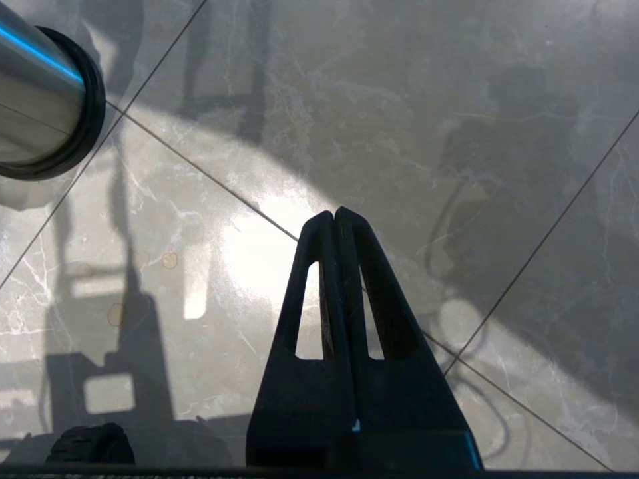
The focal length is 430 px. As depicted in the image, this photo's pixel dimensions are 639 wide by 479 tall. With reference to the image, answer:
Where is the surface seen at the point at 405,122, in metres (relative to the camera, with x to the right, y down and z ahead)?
(0.122, -0.165, 0.611)

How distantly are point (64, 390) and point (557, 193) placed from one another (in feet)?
2.51

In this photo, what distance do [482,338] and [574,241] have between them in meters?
0.19

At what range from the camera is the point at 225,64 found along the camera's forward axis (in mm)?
617

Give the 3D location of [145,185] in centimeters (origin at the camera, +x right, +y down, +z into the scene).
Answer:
(-25.6, -7.9, 61.6)

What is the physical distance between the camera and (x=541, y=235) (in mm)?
605

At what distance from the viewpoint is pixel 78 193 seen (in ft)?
2.02

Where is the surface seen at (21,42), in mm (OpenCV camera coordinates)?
(-348, -230, 480)

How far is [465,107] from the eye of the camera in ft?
2.00

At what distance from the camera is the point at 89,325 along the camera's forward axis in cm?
61.2

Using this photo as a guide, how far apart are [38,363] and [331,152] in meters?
0.53

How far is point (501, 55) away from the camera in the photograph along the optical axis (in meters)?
0.61

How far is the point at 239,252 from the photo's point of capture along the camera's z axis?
2.007 ft

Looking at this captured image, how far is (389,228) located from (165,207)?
325 mm

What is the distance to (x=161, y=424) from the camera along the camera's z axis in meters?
0.61

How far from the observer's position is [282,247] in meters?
0.61

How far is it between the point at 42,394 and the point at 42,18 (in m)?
0.56

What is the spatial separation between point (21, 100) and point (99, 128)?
0.437 feet
